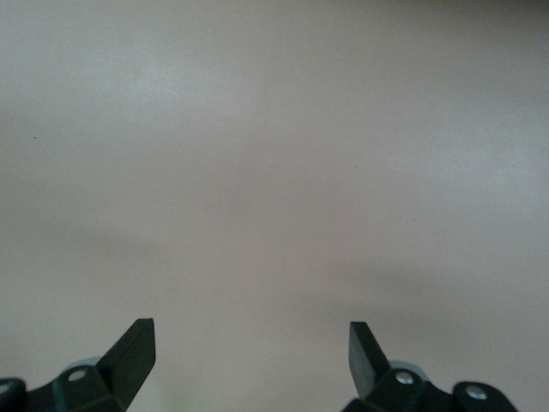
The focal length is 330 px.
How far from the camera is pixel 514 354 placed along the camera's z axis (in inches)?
21.69

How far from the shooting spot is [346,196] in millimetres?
528

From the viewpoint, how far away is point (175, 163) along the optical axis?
0.532 m

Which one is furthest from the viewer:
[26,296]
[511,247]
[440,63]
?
[26,296]

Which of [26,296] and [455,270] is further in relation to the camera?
[26,296]

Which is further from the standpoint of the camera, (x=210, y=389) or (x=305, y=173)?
(x=210, y=389)

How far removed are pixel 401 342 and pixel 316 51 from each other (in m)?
0.491

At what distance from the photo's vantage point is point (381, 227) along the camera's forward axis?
53.2 centimetres

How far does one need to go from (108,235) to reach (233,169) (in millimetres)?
241

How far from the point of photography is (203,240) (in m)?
0.549

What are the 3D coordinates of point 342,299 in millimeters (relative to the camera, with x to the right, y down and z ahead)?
(110, 153, 552)

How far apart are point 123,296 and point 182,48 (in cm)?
42.0

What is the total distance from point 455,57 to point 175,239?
20.41 inches

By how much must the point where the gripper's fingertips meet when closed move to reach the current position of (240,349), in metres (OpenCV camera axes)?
(-0.052, 0.187, 0.410)

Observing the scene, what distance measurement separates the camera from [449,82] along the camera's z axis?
1.627ft

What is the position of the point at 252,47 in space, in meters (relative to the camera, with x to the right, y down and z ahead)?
(-0.036, -0.242, 0.501)

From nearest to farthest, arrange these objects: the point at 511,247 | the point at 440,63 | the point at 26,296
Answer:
the point at 440,63
the point at 511,247
the point at 26,296

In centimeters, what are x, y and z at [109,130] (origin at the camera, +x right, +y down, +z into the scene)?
(-26.8, -12.3, 52.9)

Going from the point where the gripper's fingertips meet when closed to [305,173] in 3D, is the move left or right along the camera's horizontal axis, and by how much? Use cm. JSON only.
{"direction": "right", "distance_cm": 5.7}

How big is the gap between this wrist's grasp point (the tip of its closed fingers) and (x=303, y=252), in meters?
0.385

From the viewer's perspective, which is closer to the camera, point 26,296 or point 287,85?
point 287,85

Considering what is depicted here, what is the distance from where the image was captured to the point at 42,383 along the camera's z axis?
1.966ft

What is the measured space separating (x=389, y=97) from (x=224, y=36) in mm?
268

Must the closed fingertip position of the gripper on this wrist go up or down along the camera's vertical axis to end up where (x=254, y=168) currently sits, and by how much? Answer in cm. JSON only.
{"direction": "up", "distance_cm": 12.1}

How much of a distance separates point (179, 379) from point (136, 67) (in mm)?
532

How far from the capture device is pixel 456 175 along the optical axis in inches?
20.29

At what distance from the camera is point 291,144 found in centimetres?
52.0
